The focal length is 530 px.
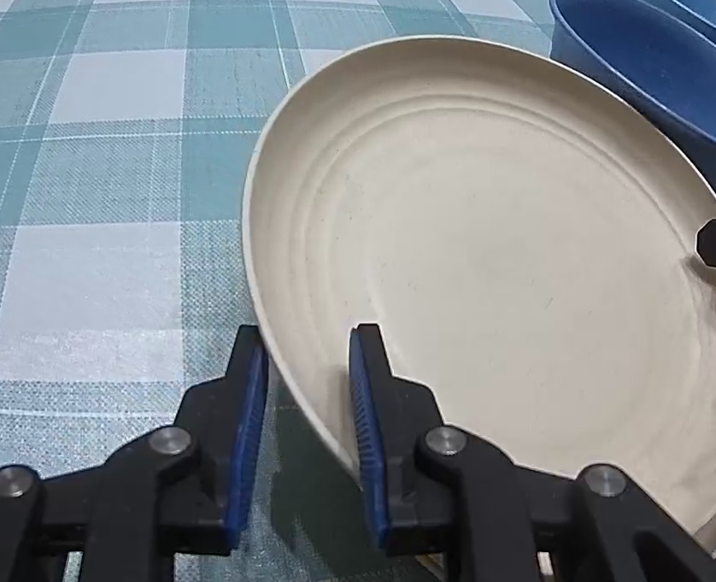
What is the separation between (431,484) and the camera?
78 millimetres

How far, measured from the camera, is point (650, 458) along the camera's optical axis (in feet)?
0.49

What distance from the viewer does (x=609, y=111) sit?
0.20 metres

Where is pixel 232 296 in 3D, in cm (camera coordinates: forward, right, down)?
(20.4, -4.9, 0.3)

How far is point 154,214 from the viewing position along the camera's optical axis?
0.22 m

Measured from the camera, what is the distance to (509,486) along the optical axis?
72 millimetres

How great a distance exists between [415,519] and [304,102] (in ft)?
0.42

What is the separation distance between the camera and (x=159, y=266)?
8.06 inches

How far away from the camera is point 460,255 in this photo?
0.17 m

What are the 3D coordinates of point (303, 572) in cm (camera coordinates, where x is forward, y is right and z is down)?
(15.3, -1.5, 9.2)

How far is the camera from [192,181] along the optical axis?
9.20 inches

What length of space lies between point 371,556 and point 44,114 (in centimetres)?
26.6

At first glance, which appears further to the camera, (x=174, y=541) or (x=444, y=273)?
(x=444, y=273)

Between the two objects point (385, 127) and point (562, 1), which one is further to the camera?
point (562, 1)

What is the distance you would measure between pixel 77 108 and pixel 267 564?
24.5 cm

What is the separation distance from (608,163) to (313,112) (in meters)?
0.13

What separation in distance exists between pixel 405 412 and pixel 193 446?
0.122ft

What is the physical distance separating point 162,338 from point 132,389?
0.077 feet

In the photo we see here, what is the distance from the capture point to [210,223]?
222 millimetres

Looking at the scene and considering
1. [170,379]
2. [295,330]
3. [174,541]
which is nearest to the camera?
[174,541]

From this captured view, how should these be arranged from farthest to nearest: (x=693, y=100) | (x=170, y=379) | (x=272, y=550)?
(x=693, y=100)
(x=170, y=379)
(x=272, y=550)

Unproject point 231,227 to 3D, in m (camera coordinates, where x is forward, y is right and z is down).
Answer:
(0.223, -0.055, -0.027)

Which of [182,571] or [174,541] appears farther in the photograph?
[182,571]
